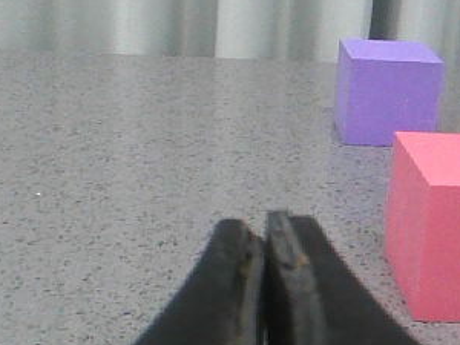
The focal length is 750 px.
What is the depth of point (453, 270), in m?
0.302
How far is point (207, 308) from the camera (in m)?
0.089
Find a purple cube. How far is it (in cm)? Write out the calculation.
Position in the image: (388, 80)
Endpoints: (336, 90), (438, 96)
Size in the image = sqrt((438 - 336)^2 + (96 - 90)^2) = 102 px
Actual size: about 6.9 cm
Depth = focal length * actual size / size in the image = 750 * 6.9 / 102 = 50.7 cm
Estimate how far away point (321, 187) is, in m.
0.432
